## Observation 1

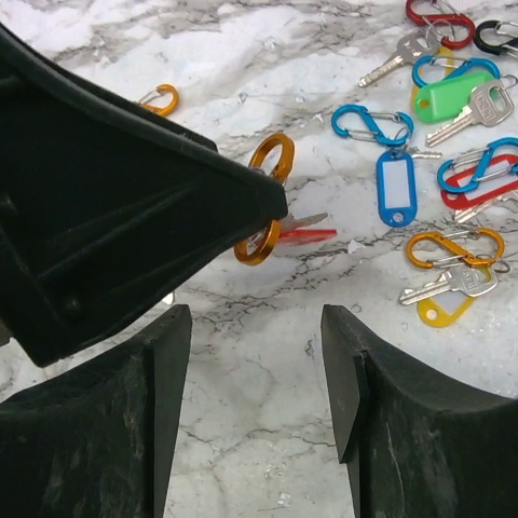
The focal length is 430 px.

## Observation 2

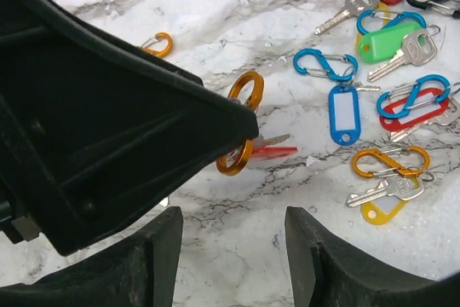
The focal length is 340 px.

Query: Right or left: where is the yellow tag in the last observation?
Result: right
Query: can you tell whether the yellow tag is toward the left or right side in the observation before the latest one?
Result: right
